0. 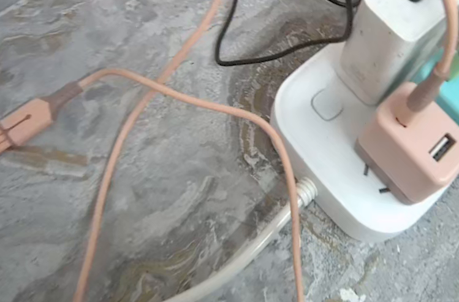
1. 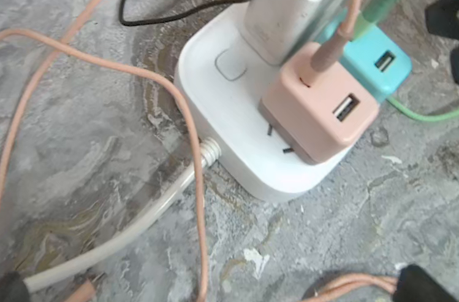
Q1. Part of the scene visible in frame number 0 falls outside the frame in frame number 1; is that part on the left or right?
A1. left

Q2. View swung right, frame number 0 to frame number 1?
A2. yes

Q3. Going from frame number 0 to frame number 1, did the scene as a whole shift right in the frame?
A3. no

